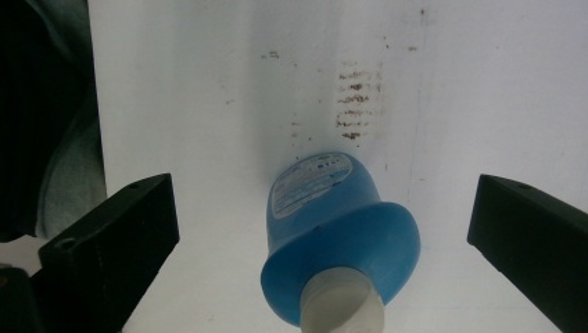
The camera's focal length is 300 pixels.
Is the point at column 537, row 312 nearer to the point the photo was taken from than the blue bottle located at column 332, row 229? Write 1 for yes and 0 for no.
0
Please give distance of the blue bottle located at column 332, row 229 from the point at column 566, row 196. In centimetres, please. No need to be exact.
Somewhere around 31 centimetres.
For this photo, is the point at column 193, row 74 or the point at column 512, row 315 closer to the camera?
Pretty sure it's the point at column 193, row 74.
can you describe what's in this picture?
a blue bottle with a pale cap sits on a scuffed white surface, between two dark gripper fingers. the surface has some brownish marks on it, and there's dark and grey fabric off to the left side.
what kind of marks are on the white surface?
there are brownish smudges and specks, some of them in a stack of short lines.
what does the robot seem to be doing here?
getting ready to grab a bottle
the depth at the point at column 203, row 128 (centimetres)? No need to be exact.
The point at column 203, row 128 sits about 29 centimetres away.
